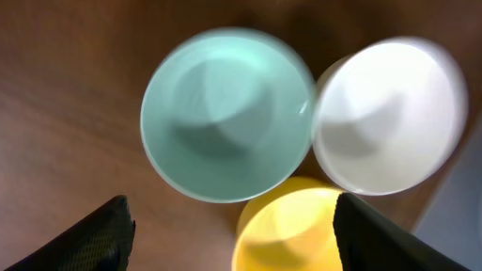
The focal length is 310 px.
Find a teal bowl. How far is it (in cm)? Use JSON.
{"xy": [226, 116], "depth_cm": 26.0}
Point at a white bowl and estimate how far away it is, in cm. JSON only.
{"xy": [391, 112], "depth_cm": 28.0}
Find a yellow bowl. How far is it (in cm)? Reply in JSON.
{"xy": [287, 239], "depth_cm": 29.0}
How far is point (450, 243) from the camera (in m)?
0.322
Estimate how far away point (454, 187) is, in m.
0.307
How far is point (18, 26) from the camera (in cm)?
22.5
